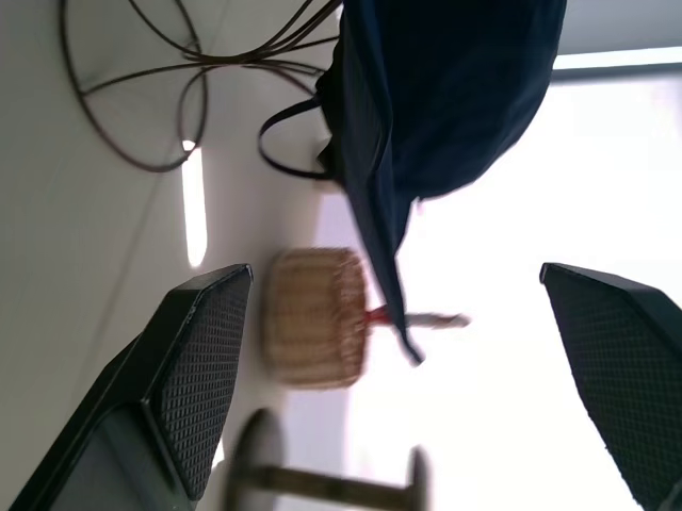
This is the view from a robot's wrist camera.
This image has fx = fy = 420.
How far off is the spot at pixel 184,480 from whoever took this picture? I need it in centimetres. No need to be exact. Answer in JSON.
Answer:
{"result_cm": 7}
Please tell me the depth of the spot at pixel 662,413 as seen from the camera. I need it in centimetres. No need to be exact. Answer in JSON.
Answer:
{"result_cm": 7}
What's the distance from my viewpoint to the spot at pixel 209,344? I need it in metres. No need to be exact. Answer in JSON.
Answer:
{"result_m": 0.07}
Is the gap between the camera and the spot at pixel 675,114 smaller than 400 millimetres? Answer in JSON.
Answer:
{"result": false}
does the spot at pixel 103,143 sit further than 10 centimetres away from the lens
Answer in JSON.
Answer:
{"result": true}
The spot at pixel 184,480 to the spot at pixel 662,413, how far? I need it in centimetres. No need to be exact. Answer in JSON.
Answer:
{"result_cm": 8}
